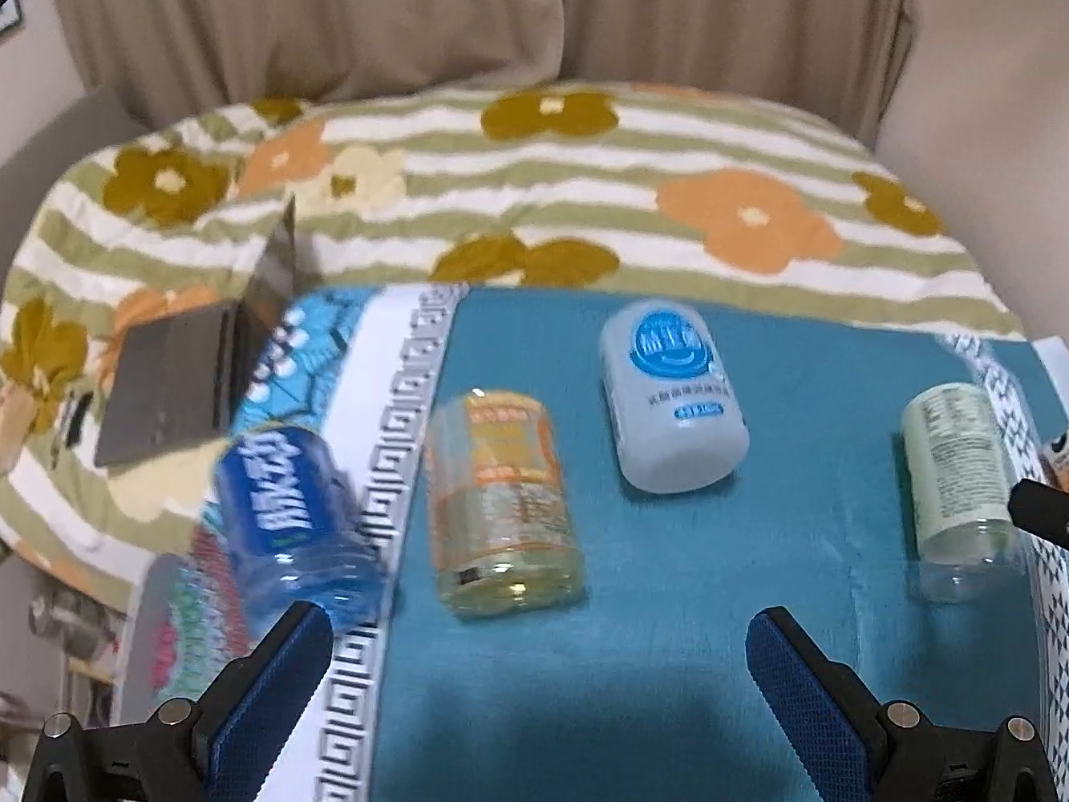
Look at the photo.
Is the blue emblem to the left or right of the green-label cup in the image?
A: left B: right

A

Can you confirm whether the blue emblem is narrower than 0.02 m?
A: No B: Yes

A

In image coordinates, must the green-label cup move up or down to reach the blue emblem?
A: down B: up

B

